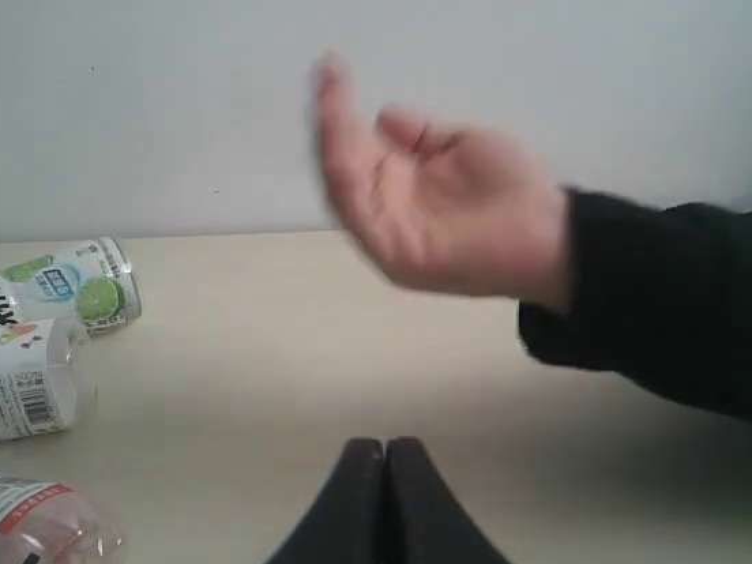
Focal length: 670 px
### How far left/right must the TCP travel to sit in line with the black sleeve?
0.131 m right

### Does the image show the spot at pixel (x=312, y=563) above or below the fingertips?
below

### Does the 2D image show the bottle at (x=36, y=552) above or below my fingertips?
below

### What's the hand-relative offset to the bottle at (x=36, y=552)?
0.149 m left / 0.131 m down / 0.138 m forward

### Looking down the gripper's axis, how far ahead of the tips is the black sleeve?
roughly 0.161 m

